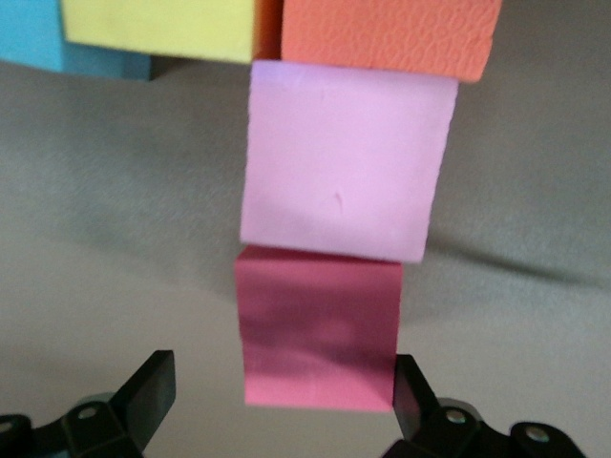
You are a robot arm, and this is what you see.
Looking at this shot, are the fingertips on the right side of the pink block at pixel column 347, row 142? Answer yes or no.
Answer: no
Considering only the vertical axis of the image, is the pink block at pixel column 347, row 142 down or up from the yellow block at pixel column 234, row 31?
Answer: down
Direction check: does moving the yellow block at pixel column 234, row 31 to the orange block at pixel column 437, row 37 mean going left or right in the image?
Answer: right
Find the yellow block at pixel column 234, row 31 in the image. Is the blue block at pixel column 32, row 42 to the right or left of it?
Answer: left
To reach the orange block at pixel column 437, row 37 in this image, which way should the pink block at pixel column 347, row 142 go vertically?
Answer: up
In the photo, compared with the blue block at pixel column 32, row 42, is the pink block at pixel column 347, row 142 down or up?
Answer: down
